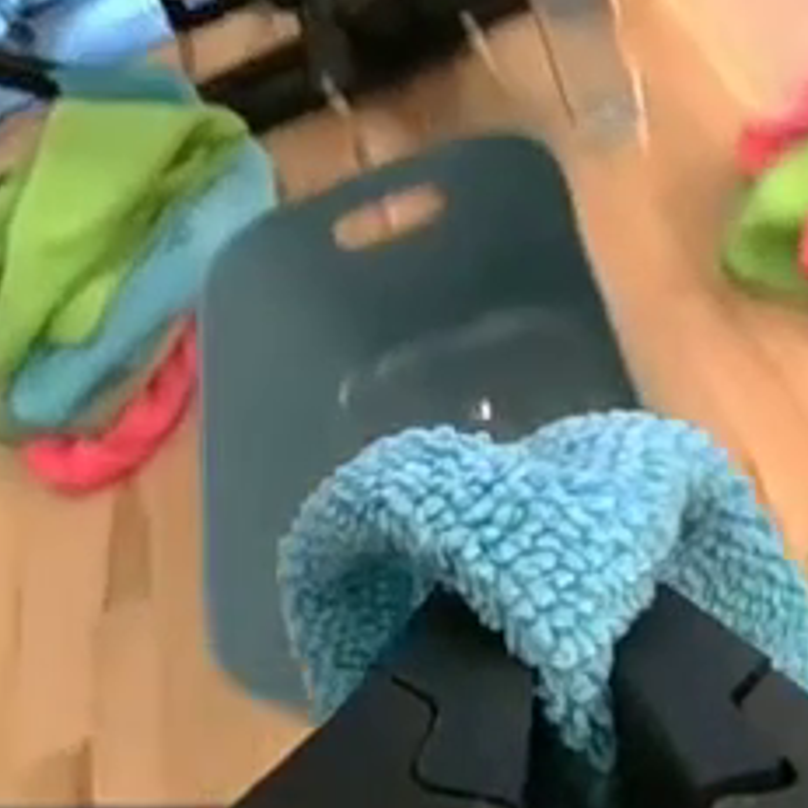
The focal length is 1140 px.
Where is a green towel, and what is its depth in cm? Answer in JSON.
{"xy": [127, 155], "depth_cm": 69.9}
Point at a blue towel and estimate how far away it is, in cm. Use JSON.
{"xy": [596, 512], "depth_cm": 8.8}
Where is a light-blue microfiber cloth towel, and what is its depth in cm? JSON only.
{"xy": [64, 376], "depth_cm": 67.3}
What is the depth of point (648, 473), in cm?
9.6
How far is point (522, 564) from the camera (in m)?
0.084
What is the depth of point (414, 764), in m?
0.062
